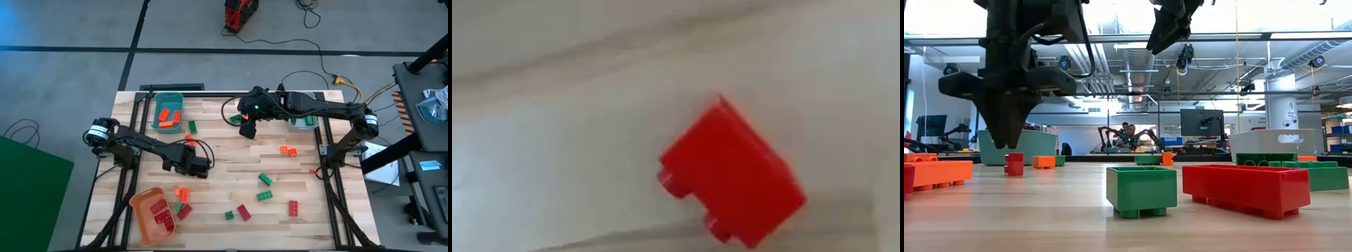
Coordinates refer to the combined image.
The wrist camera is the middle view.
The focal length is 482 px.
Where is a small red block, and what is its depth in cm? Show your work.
Position in the image: (733, 192)
Endpoints: (684, 132), (777, 226)
Apparent size = √((777 − 684)² + (226 − 132)²) = 132 px
Physical size ≈ 3.4 cm
Distance from the camera = focal length × physical size / apparent size = 482 × 3.4 / 132 = 12.4 cm
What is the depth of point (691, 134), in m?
0.119
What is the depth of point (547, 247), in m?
0.151
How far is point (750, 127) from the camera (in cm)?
13.9
